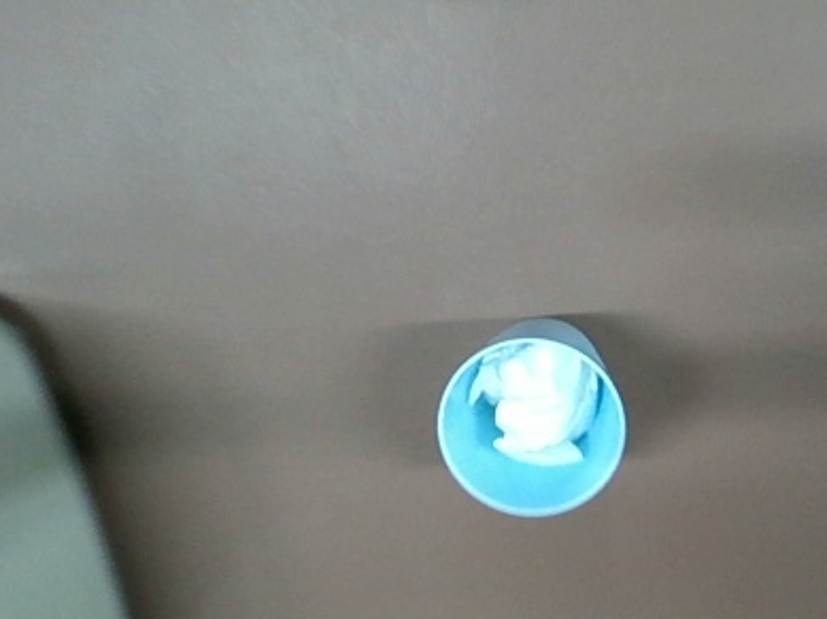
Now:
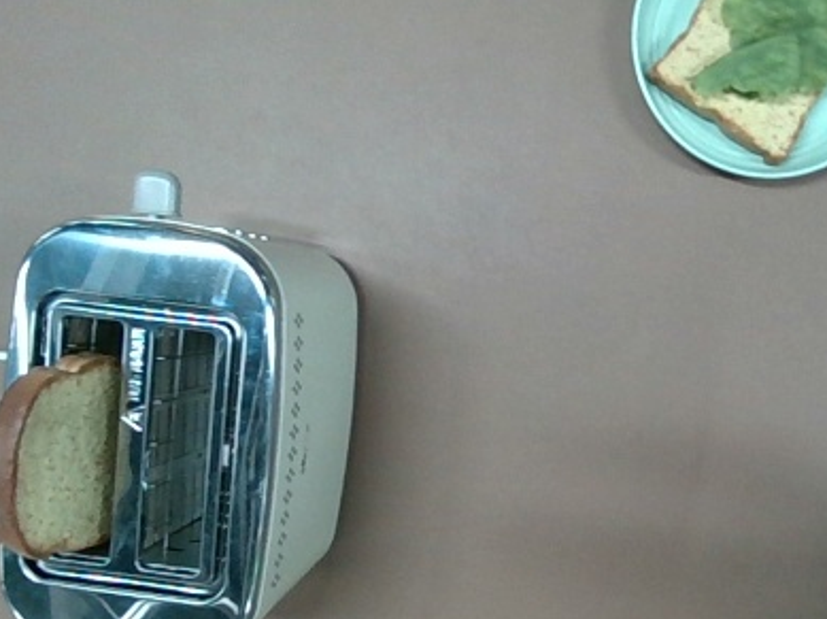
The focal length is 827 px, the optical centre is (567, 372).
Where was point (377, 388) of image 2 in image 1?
[120, 452]
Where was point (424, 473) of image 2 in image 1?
[227, 544]
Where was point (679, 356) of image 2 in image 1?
[518, 293]
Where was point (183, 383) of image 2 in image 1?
out of view
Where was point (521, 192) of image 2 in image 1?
[201, 112]
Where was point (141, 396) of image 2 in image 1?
out of view
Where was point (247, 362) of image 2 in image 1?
out of view
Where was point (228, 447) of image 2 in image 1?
out of view
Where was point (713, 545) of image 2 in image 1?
[648, 541]
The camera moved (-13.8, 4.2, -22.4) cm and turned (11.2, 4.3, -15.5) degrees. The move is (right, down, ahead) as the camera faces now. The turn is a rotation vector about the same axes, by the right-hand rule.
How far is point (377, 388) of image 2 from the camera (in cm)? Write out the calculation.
Match in image 1: (120, 452)
Lens distortion: small
With the camera's turn undone = (120, 452) rotated by (-11.2, -4.3, 15.5) degrees = (-4, 483)
Shift in x = -4 - 377 = -381 px
Pixels from centre = -4 - 567 = -571 px
Depth = (focal length * move right - pixels from centre * move ahead) / shift = (827 * (-13.8) - (-571) * (-22.4)) / (-381) = (-11412.6 - 12790.4) / (-381) = -24203 / (-381) = 63.5 cm
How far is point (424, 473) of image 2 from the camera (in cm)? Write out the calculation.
Match in image 1: (227, 544)
Lens distortion: small
With the camera's turn undone = (227, 544) rotated by (-11.2, -4.3, 15.5) degrees = (72, 612)
Shift in x = 72 - 424 = -352 px
Pixels from centre = 72 - 567 = -495 px
Depth = (focal length * move right - pixels from centre * move ahead) / shift = (827 * (-13.8) - (-495) * (-22.4)) / (-352) = (-11412.6 - 11088) / (-352) = -22500.6 / (-352) = 63.9 cm
